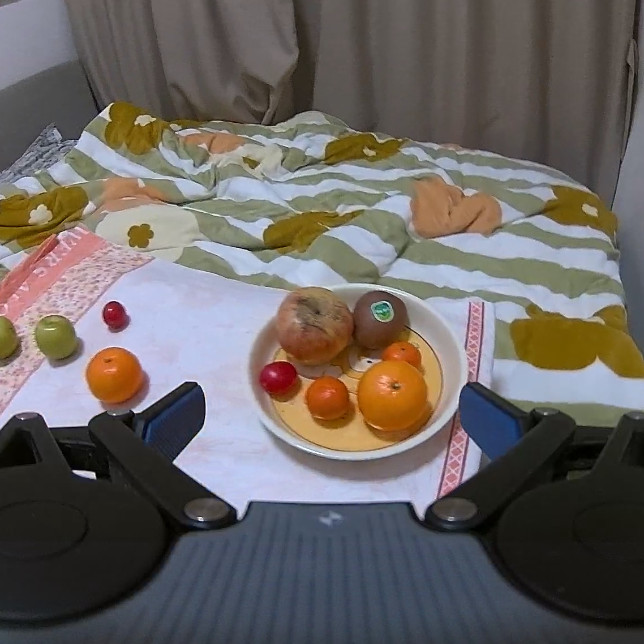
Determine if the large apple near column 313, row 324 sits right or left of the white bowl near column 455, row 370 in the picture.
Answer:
left
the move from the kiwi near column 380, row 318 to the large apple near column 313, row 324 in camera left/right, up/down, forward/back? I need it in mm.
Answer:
61 millimeters left / 3 millimeters down / 29 millimeters back
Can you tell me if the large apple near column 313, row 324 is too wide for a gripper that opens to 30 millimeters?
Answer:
yes
